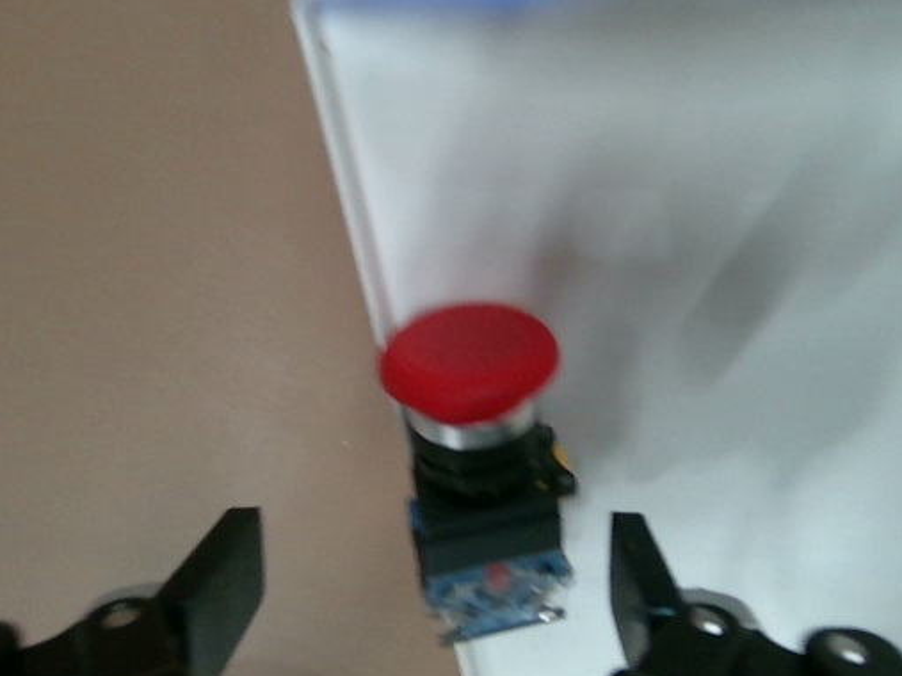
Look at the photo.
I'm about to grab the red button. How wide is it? 64 mm
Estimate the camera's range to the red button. 240 mm
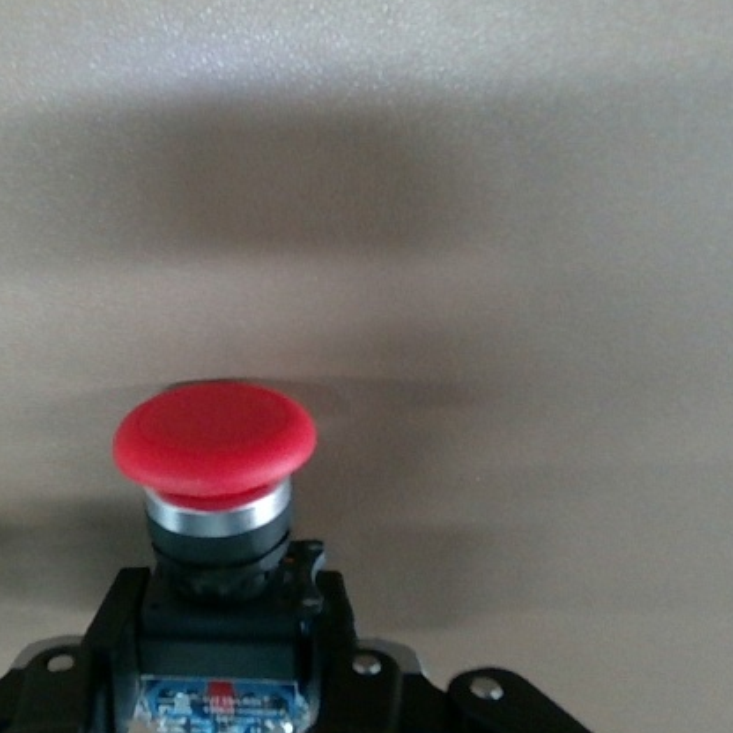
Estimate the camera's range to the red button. 125 mm
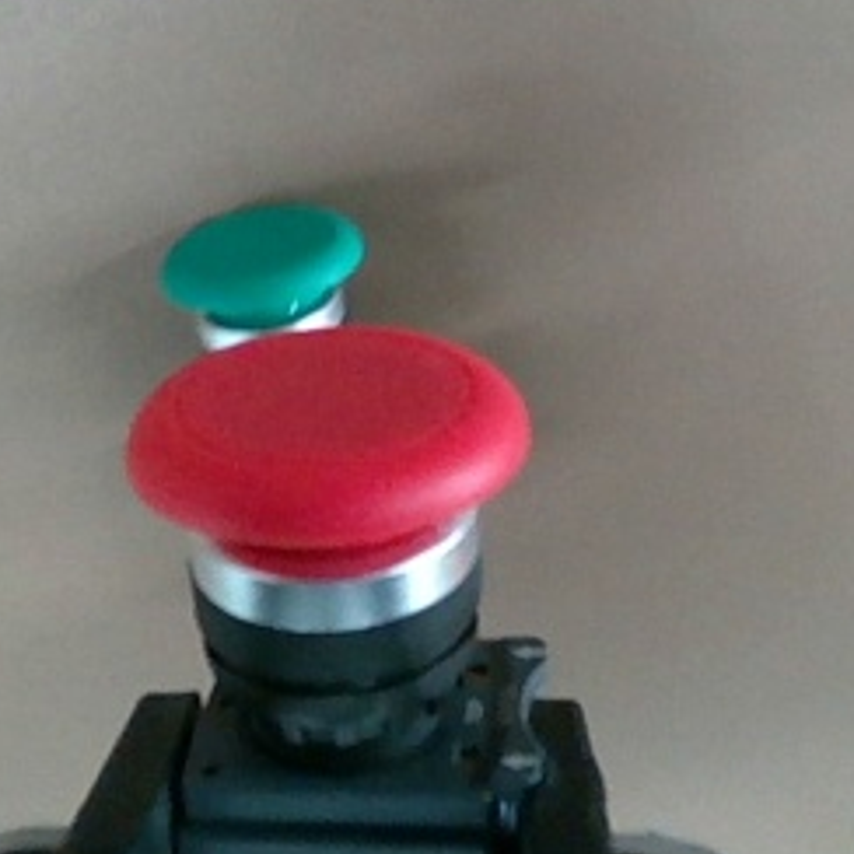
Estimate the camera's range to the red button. 124 mm
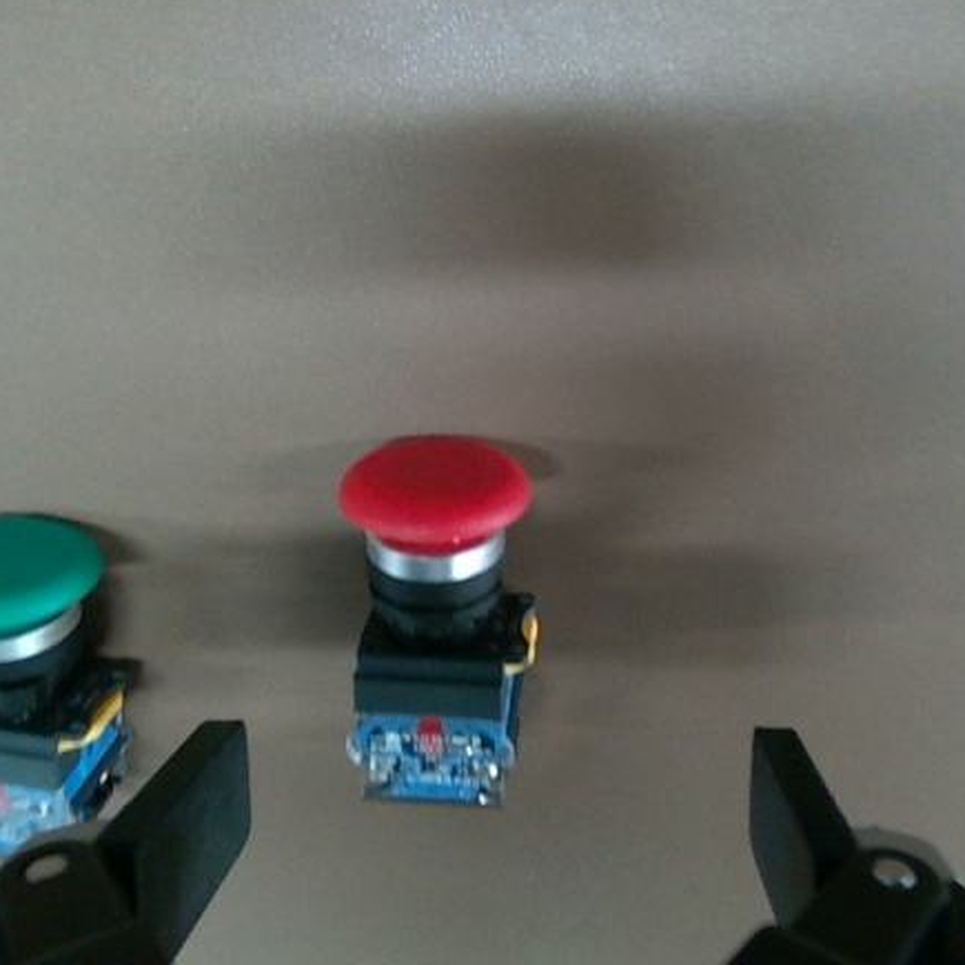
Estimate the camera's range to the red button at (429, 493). 171 mm
